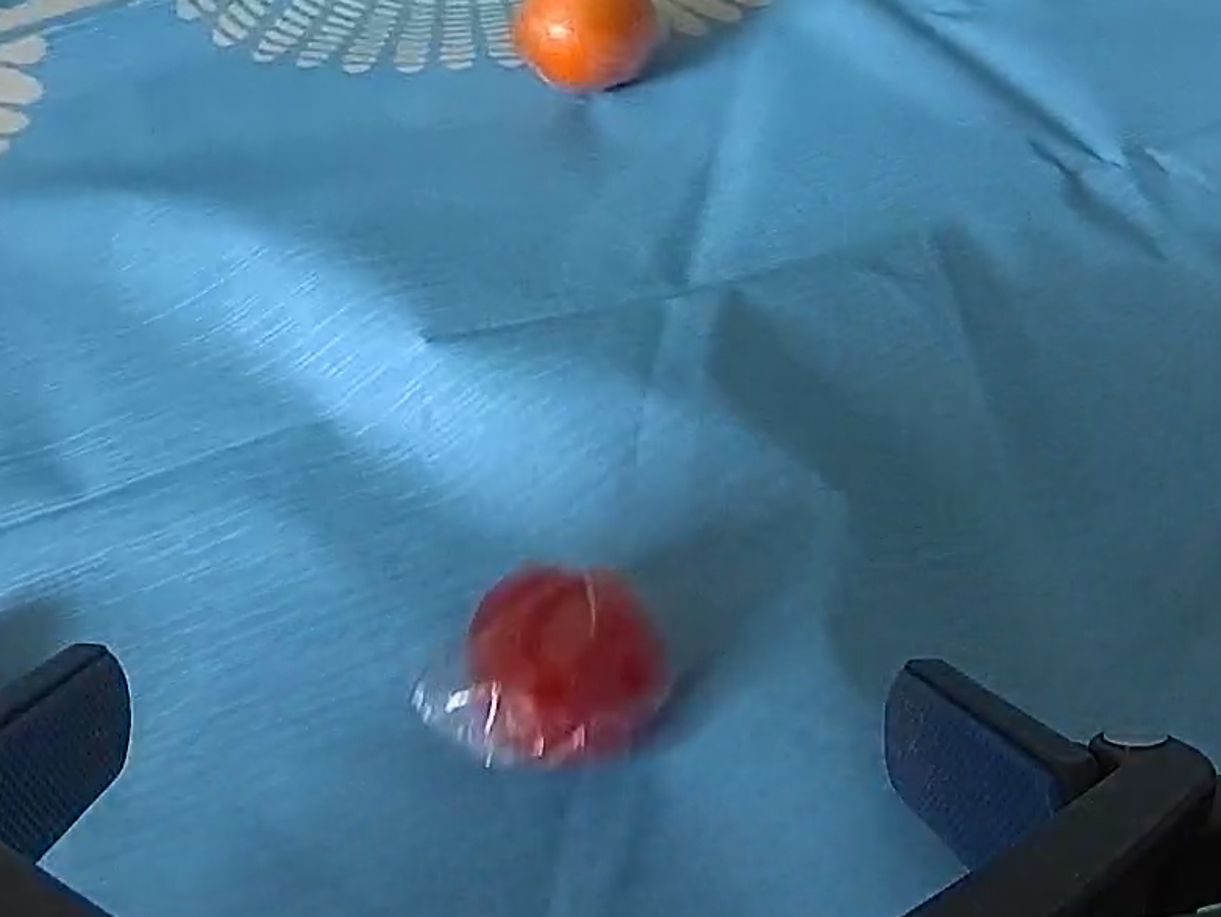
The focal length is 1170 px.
Query: Were both items moved onto the same ray from the camera without changing their distances, which would be the occluded one, the plastic-wrapped red fruit at (x=558, y=677) or the orange at (x=583, y=28)?
Result: The orange.
Query: If a flash went off at the camera, which object would its light reach first, the orange at (x=583, y=28) or the plastic-wrapped red fruit at (x=558, y=677)?
Result: The plastic-wrapped red fruit.
